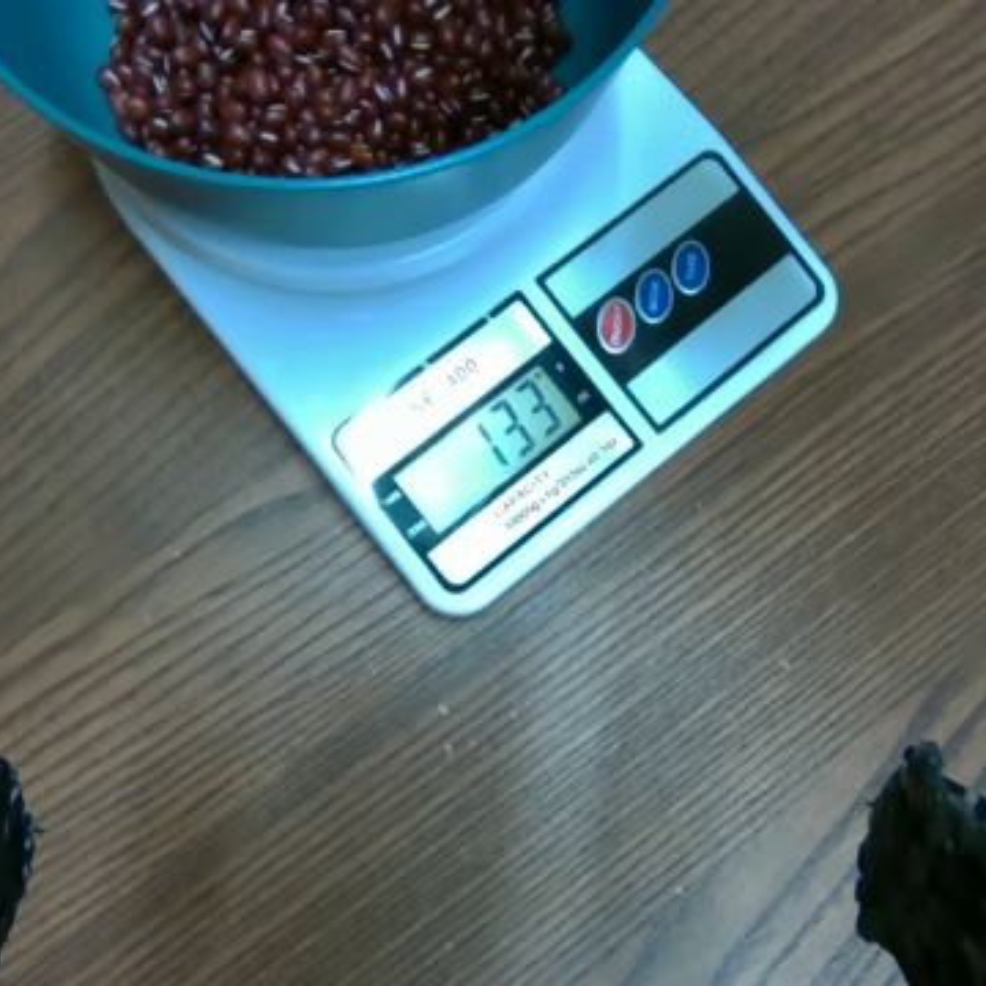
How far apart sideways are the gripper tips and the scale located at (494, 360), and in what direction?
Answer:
0.9 centimetres to the right to line up with the scale located at (494, 360).
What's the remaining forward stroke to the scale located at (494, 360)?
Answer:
The scale located at (494, 360): 16.8 centimetres.
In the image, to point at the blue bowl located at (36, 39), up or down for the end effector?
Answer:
In the picture, up.
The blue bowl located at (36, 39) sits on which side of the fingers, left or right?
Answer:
left
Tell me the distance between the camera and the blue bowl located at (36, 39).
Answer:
Estimated at 20.4 centimetres.
